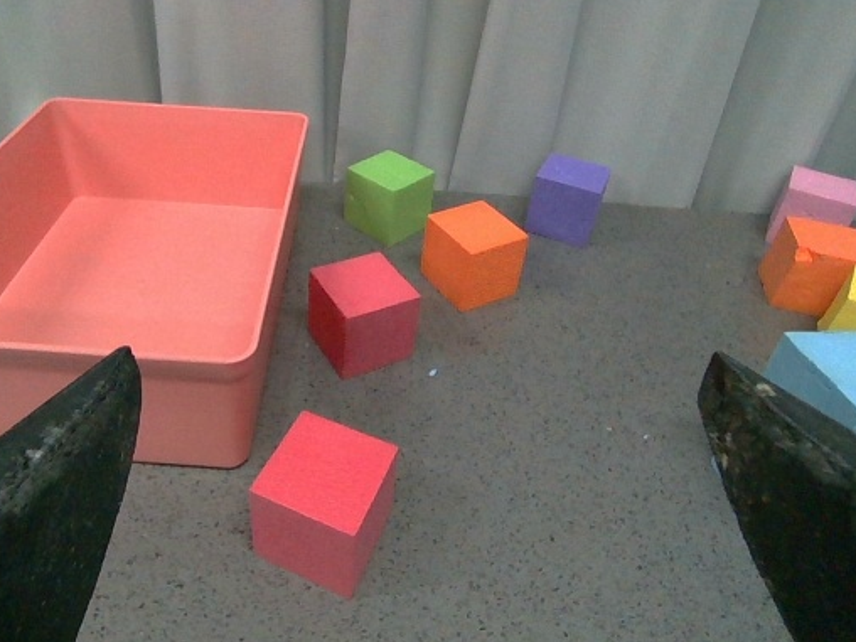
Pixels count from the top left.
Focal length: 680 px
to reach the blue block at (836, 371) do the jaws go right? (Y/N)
Y

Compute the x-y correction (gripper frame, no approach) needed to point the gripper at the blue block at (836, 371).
right by 25.0 centimeters and down by 16.3 centimeters

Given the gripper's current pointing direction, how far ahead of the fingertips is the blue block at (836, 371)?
about 19.7 centimeters

